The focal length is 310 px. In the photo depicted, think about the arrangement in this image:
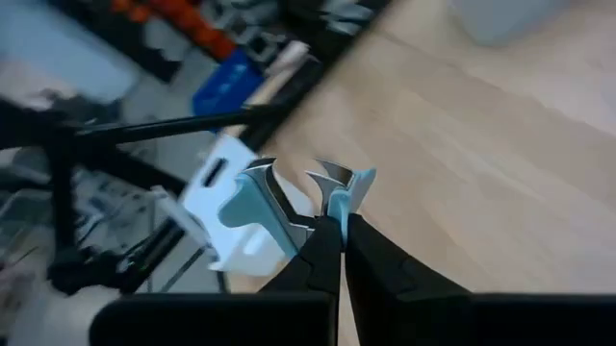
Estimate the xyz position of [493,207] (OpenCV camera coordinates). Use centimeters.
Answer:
(16.0, 2.9, 26.9)

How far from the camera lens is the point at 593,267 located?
21.1 cm

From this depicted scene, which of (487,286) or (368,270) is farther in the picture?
(487,286)

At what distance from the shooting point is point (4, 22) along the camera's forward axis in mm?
3234

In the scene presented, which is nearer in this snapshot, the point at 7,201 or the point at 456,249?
the point at 456,249

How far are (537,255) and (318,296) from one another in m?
0.27

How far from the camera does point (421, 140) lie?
1.143ft

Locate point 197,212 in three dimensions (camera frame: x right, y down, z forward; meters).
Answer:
(-0.168, 0.058, 0.466)

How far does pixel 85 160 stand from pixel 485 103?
0.53 m

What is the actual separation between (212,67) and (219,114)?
230.5cm

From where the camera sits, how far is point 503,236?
0.831 ft

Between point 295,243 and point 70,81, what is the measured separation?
183.89 inches

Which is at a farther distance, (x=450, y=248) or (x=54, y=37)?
(x=54, y=37)

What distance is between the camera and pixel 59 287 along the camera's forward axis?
1.797ft

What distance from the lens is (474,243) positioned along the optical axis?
266 millimetres

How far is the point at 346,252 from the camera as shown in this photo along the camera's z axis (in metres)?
0.09

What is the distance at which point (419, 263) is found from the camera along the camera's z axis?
0.07 m

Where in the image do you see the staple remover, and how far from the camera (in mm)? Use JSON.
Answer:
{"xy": [289, 207], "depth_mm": 124}
